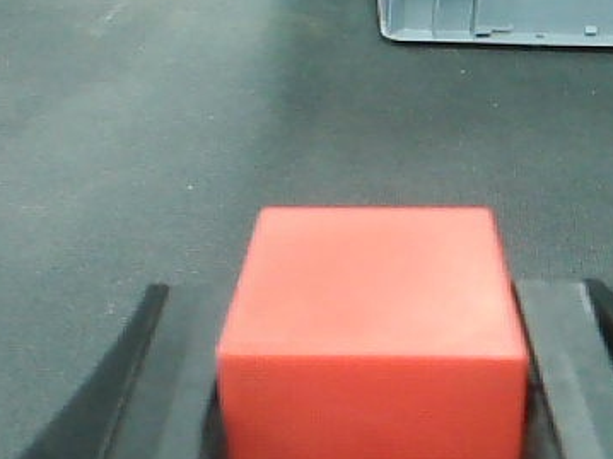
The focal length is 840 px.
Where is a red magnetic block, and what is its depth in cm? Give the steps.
Pixel: (373, 350)
Edge pixels: (219, 377), (526, 377)
Apparent size = 526 - 219 = 307 px
Physical size ~ 3.2 cm
Distance from the camera = focal length * physical size / apparent size = 840 * 3.2 / 307 = 8.8 cm
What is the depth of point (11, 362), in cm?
42.9
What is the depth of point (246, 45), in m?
0.78
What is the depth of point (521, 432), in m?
0.09
